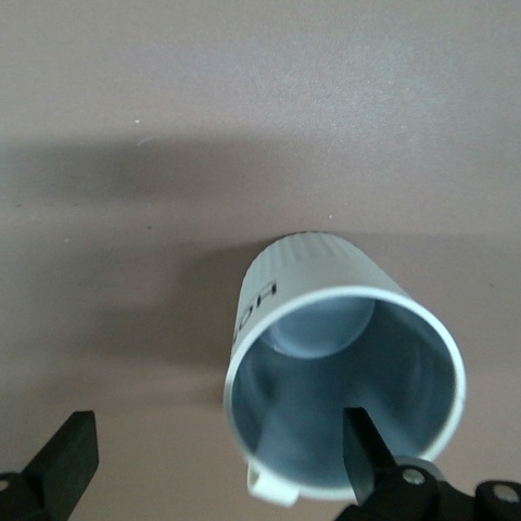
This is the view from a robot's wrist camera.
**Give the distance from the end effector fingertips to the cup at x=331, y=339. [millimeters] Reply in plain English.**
Straight-line range from the fingertips to the cup at x=331, y=339: 91 millimeters.

